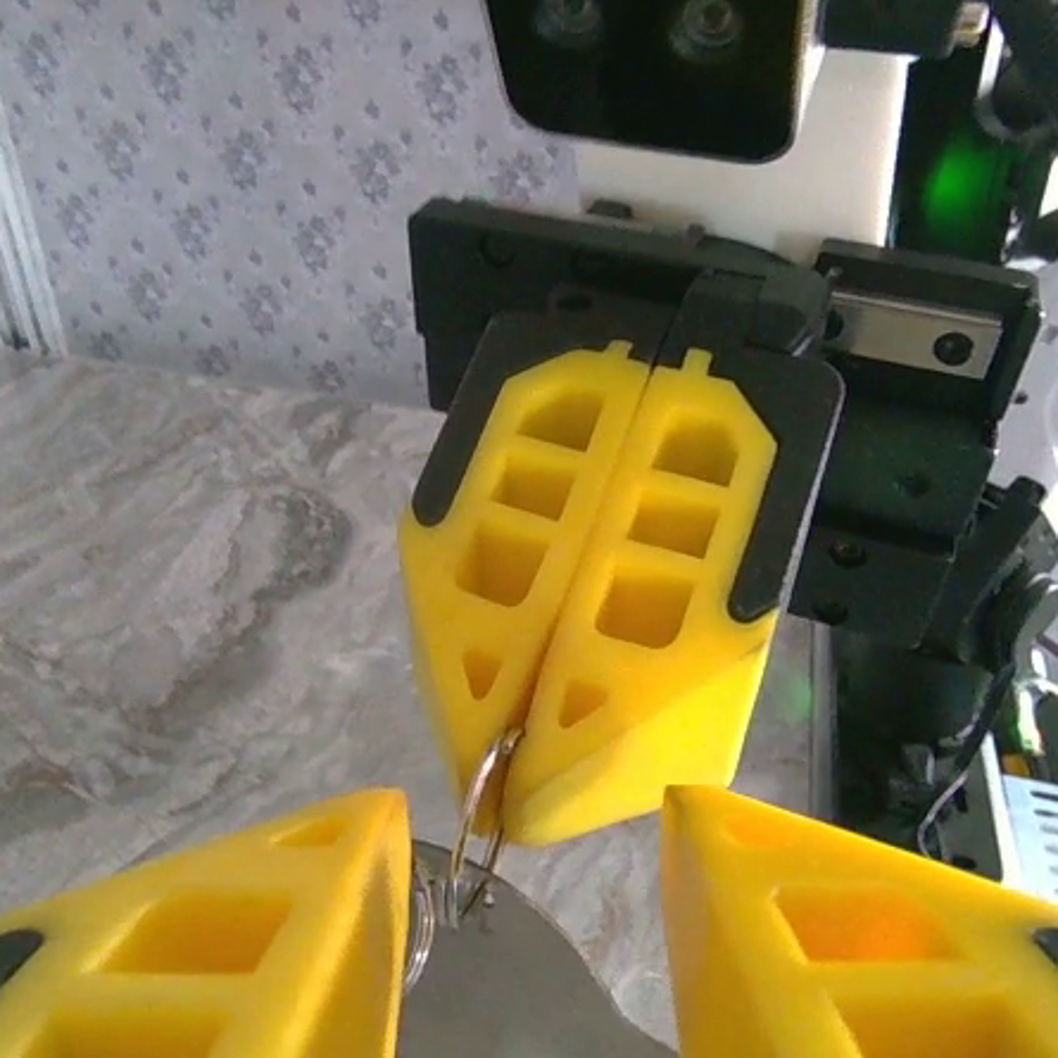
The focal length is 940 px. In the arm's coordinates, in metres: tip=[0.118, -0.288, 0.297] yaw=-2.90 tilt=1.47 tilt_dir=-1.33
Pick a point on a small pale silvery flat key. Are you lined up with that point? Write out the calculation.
Small pale silvery flat key: at (512, 1002)
Going straight down, the gripper lands: below the image
Offset right in the image: about -0.003 m
Offset up in the image: about 0.139 m
Image right, in the arm's axes = (cos(yaw), sin(yaw)) = (cos(-2.90), sin(-2.90)) = (-0.971, -0.239)
Image up, in the arm's axes = (-sin(yaw), cos(yaw)) = (0.239, -0.971)
Move = offset right * image right + offset up * image up = -0.003 * (-0.971, -0.239) + 0.139 * (0.239, -0.971) = (0.036, -0.134) m
Goal = tip + move = (0.118, -0.288) + (0.036, -0.134) = (0.154, -0.422) m
Length of the move = sqrt(0.036^2 + (-0.134)^2) = 0.139 m
Lined up (within 0.02 m)? 0.139 >= 0.02, so no
